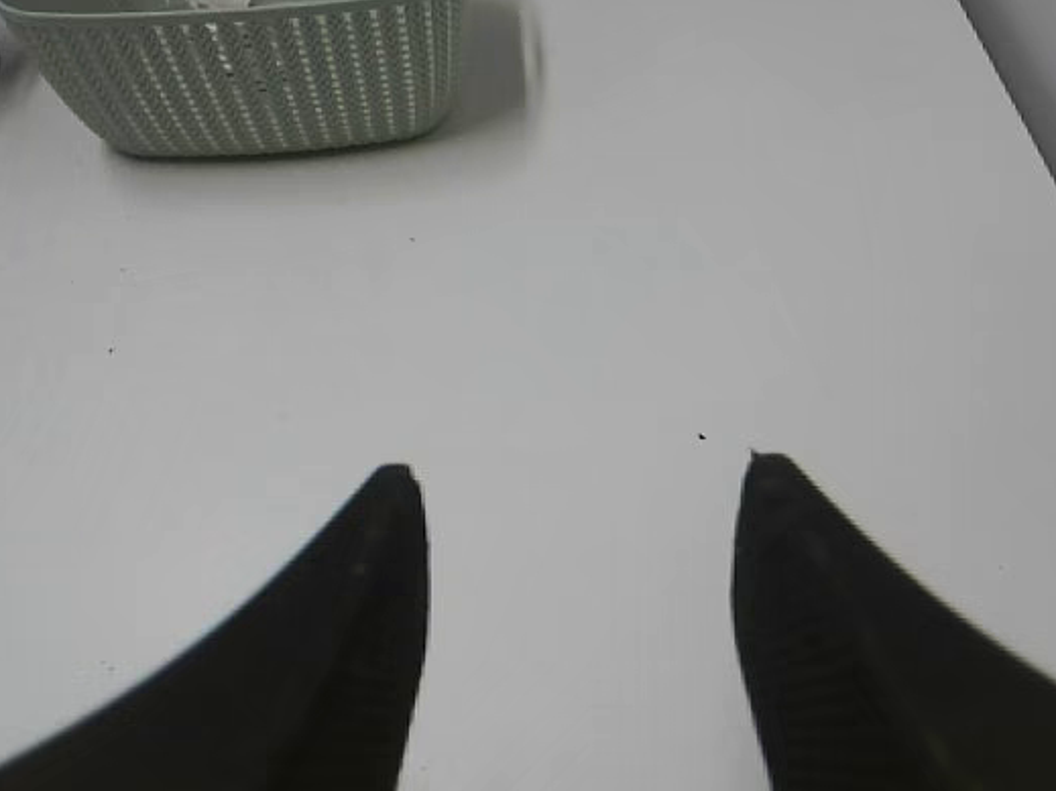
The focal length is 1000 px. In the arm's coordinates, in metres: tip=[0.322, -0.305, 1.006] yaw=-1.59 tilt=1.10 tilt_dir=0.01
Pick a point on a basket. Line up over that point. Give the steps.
Basket: pixel (247, 64)
Going straight down, the gripper lands: below the picture
Gap right in the picture ≈ -0.147 m
Gap up in the picture ≈ 0.304 m
Picture right, in the arm's axes = (cos(yaw), sin(yaw)) = (cos(-1.59), sin(-1.59)) = (-0.019, -1.000)
Picture up, in the arm's axes = (-sin(yaw), cos(yaw)) = (1.000, -0.019)
Move = gap right * picture right + gap up * picture up = -0.147 * (-0.019, -1.000) + 0.304 * (1.000, -0.019) = (0.307, 0.141) m
Target = tip + move = (0.322, -0.305) + (0.307, 0.141) = (0.629, -0.164) m
Distance to move = sqrt(0.307^2 + 0.141^2) = 0.338 m
Lined up before the move (within 0.02 m)? 0.338 >= 0.02, so no
